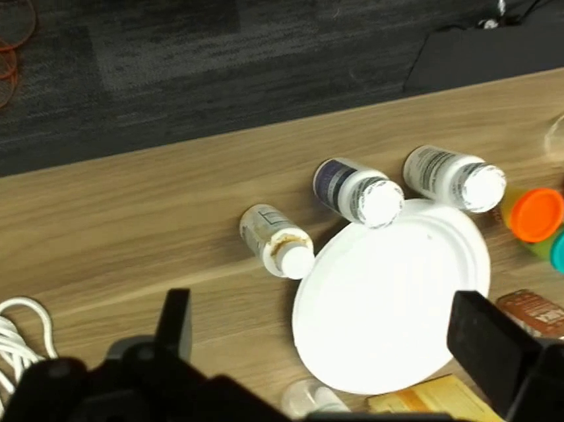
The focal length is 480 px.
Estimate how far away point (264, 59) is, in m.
1.491
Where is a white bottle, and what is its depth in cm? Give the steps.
Location: (280, 244)
Edges: (260, 259), (295, 224)
Span in pixels = sqrt((295 - 260)^2 + (259 - 224)^2) = 49 px
Real span ≈ 3.8 cm
Depth = focal length * real span / span in pixels = 480 * 3.8 / 49 = 37.2 cm
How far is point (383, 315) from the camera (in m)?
0.515
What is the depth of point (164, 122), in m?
1.490
